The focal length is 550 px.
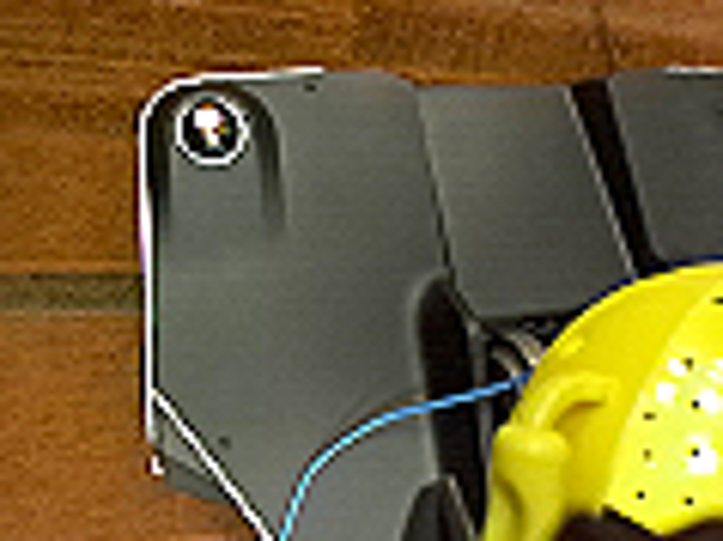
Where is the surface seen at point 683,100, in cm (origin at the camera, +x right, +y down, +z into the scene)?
(32.7, -17.3, 53.7)

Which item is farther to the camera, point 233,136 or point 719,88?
point 719,88

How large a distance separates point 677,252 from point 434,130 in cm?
25.5

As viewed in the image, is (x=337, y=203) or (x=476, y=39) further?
(x=476, y=39)

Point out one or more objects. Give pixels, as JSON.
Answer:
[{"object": "yellow perforated bowl", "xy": [689, 416]}]

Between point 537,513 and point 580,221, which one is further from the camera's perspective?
point 580,221

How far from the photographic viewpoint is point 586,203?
1.682ft

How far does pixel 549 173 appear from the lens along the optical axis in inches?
20.26

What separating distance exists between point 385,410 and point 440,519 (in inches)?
12.95

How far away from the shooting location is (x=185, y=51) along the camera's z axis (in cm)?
75.0

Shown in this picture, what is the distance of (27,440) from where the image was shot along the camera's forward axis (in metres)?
0.653

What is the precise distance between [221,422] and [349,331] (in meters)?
0.110

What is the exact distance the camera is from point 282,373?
16.00 inches

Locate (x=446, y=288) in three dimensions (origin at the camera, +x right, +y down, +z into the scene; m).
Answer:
(0.067, 0.014, 0.426)

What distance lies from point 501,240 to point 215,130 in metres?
0.256

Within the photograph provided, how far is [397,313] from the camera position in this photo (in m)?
0.425

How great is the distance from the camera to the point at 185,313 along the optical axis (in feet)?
1.350

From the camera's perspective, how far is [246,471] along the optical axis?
0.388m
